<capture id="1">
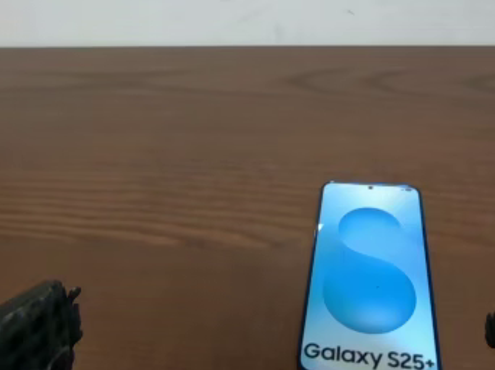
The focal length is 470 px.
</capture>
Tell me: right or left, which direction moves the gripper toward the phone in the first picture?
right
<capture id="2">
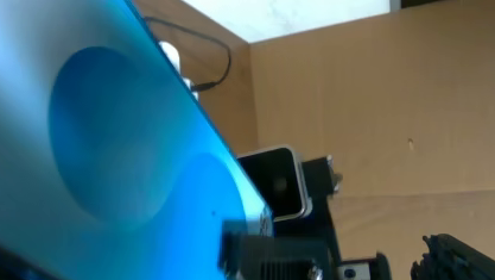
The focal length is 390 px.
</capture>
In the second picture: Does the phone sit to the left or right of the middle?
left
